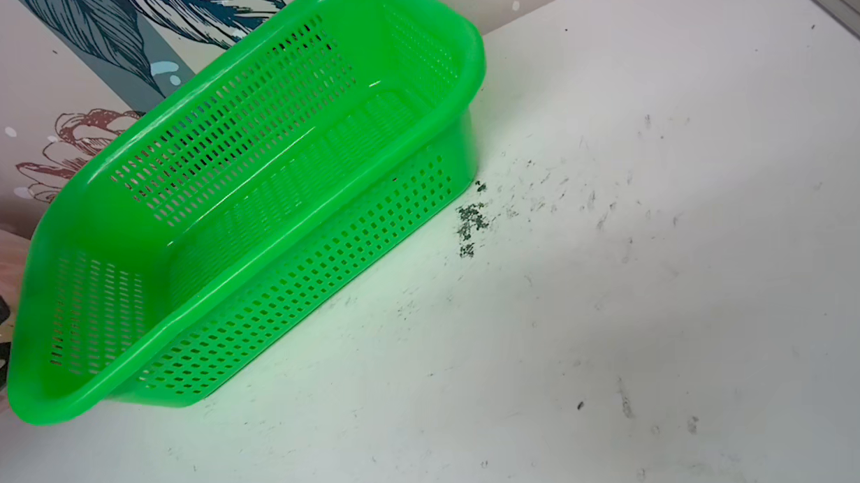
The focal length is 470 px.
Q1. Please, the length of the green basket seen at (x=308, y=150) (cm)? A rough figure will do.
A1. 37 centimetres

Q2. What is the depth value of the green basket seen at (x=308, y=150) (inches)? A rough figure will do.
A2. 19 inches

